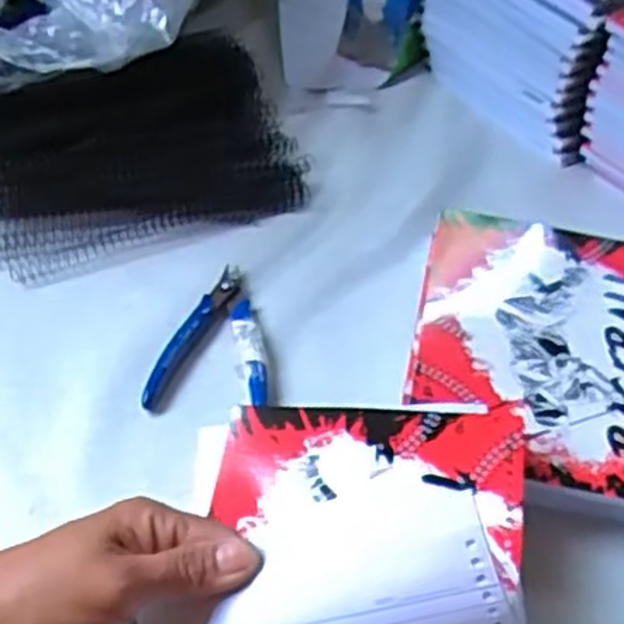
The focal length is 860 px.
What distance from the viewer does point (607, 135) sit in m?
0.634

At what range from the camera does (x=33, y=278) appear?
53.8 cm

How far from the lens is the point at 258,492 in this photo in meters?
0.414

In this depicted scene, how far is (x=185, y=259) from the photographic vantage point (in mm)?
561

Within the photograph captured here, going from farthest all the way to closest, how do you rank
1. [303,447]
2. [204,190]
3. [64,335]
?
[204,190], [64,335], [303,447]

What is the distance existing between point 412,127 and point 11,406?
1.217 feet

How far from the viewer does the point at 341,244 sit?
0.590m

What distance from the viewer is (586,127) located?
25.15 inches

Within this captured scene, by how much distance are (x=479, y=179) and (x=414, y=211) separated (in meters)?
0.072

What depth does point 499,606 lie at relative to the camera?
0.304 m

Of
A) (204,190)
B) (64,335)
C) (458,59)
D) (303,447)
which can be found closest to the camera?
(303,447)

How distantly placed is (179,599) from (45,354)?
21.6 cm

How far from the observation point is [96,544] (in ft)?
1.076

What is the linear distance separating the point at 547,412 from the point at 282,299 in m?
0.180

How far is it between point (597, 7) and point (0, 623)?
52.4 cm

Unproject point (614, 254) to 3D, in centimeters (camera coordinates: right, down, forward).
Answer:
(18.2, -3.4, 54.0)

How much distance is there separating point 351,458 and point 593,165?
351mm

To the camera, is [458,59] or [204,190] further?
[458,59]

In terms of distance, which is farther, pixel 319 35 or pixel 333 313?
pixel 319 35

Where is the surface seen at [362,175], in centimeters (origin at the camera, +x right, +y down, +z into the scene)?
(3.5, -9.7, 63.1)

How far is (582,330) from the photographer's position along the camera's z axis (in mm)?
494

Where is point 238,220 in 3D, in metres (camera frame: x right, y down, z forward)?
(-0.051, -0.061, 0.587)
